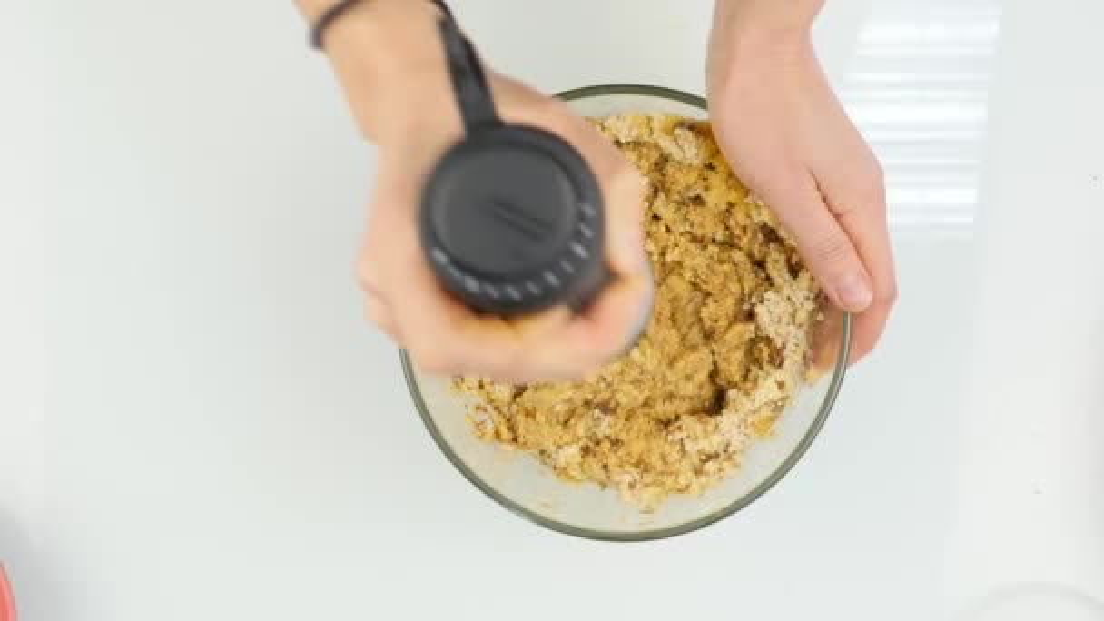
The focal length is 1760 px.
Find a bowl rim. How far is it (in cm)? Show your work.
Pixel: (687, 523)
Edge pixels: (603, 538), (705, 102)
Size in pixels = sqrt((705 - 603)**2 + (538 - 102)**2) = 448 px
Real size ~ 22.0 cm
Depth = focal length * real size / size in pixels = 1760 * 22.0 / 448 = 86.4 cm
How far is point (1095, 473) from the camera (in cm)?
96.2
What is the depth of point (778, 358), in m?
0.877
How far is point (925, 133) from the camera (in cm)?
96.5
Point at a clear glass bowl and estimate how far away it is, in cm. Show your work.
Pixel: (587, 498)
Edge pixels: (565, 531), (703, 102)
Size in pixels = sqrt((703 - 565)**2 + (531 - 102)**2) = 451 px
Real size ~ 23.0 cm
Depth = focal length * real size / size in pixels = 1760 * 23.0 / 451 = 89.8 cm
